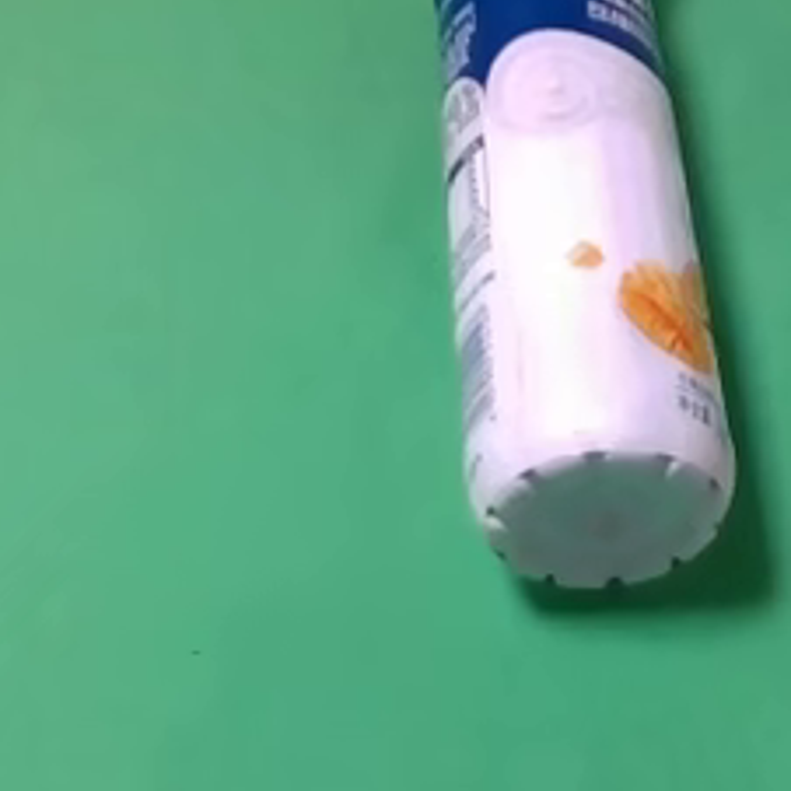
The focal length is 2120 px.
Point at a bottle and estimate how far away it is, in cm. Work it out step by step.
Position in the image: (582, 306)
Edge pixels: (449, 214), (681, 177)
Size in the image = √((681 - 449)² + (214 - 177)²) = 235 px
Actual size ≈ 4.1 cm
Distance = focal length · actual size / size in the image = 2120 · 4.1 / 235 = 37.0 cm
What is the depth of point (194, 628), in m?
0.369
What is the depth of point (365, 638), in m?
0.368
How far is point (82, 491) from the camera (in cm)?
38.5
